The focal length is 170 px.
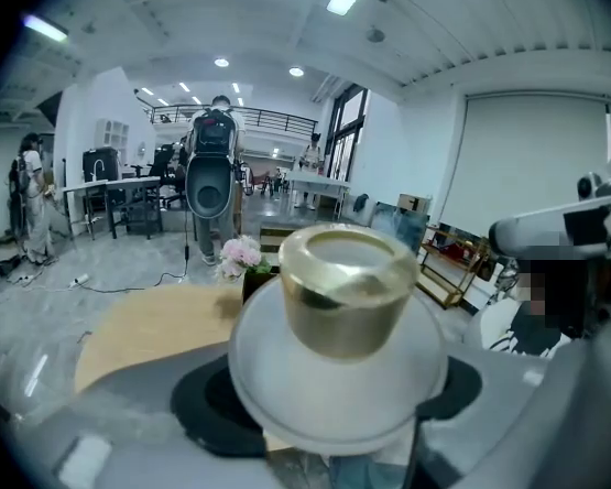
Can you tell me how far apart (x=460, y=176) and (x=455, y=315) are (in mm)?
1536

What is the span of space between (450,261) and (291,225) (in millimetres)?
1981

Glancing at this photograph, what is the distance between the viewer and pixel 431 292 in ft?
4.409

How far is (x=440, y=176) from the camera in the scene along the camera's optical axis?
1.476m

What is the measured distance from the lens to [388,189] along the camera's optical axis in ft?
7.828

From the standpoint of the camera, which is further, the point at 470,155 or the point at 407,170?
the point at 407,170

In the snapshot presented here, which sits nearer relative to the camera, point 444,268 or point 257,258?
point 257,258

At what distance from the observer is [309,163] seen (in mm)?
3182

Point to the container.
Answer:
(340,301)

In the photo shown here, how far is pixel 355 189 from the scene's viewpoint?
3.315 meters

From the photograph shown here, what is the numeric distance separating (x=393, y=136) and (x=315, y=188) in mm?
1656

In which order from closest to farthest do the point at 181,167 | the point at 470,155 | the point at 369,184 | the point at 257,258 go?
1. the point at 257,258
2. the point at 470,155
3. the point at 181,167
4. the point at 369,184

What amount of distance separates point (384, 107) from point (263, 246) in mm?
3130

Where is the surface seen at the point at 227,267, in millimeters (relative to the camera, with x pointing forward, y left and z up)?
(418, 204, -57)

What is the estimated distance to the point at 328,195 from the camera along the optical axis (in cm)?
319.2

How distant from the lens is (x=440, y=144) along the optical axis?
1.420m

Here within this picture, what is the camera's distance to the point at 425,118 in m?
1.566

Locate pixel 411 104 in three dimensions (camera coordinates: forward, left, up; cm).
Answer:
(174.7, -149.0, 213.1)
